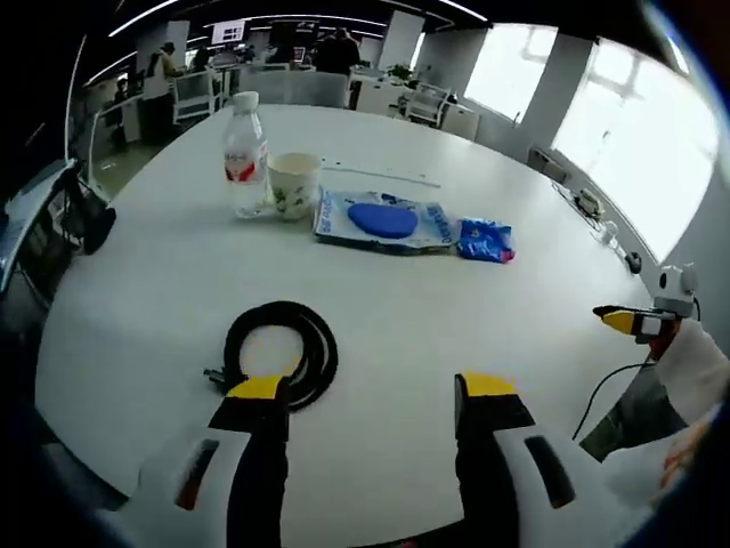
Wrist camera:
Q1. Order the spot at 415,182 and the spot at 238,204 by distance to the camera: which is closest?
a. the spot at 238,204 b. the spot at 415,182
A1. a

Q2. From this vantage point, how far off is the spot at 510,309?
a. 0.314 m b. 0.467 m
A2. a

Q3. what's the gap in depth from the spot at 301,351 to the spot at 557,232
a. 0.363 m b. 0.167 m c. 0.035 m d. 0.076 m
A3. a

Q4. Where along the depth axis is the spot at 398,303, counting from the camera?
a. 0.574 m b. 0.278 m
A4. b

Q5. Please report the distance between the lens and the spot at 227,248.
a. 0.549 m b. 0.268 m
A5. b

